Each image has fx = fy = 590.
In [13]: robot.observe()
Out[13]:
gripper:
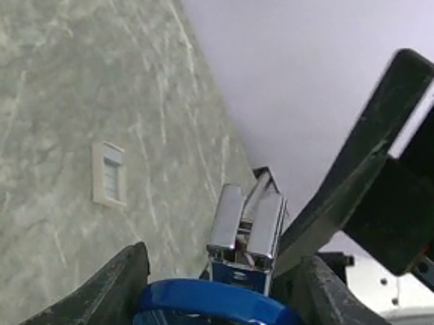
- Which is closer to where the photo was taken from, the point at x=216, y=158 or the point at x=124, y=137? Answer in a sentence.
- Weighing the point at x=216, y=158 against the point at x=124, y=137 for camera distance, the nearer is the point at x=124, y=137.
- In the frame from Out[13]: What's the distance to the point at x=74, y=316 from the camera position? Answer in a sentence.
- The photo places the point at x=74, y=316 at a depth of 99 millimetres.
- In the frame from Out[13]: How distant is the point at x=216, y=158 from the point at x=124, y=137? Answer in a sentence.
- The point at x=124, y=137 and the point at x=216, y=158 are 193 millimetres apart.
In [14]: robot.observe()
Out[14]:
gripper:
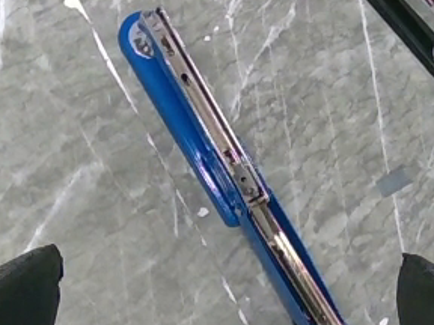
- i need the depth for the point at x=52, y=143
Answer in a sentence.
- The distance from the camera to the point at x=52, y=143 is 364 millimetres.
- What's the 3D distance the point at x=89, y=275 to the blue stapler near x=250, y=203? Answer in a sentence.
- As the crow flies, the point at x=89, y=275 to the blue stapler near x=250, y=203 is 104 millimetres.
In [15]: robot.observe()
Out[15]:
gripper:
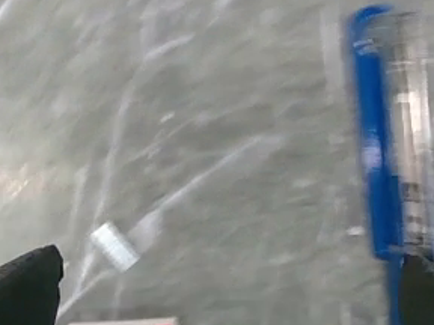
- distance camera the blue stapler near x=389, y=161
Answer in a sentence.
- The distance from the camera to the blue stapler near x=389, y=161 comes out to 336 millimetres.
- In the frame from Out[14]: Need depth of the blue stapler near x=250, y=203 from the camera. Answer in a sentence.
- The estimated depth of the blue stapler near x=250, y=203 from the camera is 357 millimetres.
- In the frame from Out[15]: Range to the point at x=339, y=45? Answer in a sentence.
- The camera sees the point at x=339, y=45 at a depth of 358 millimetres.
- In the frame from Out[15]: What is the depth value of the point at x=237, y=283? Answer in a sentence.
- The camera sees the point at x=237, y=283 at a depth of 326 millimetres.
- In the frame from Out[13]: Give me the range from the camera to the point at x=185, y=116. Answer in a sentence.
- From the lens, the point at x=185, y=116 is about 704 millimetres away.
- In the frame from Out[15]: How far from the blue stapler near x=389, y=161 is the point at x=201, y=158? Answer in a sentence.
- The distance of the point at x=201, y=158 from the blue stapler near x=389, y=161 is about 108 millimetres.
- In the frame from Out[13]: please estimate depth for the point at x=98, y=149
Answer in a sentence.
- The z-distance from the camera to the point at x=98, y=149 is 535 millimetres.
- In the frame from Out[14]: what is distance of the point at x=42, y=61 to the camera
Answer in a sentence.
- The depth of the point at x=42, y=61 is 377 millimetres.
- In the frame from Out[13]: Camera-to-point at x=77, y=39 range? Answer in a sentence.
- Looking through the camera, the point at x=77, y=39 is about 556 millimetres away.
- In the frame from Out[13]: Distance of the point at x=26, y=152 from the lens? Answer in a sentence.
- The camera depth at the point at x=26, y=152 is 459 millimetres.
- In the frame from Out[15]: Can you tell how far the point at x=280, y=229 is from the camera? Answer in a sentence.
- The z-distance from the camera to the point at x=280, y=229 is 335 millimetres.
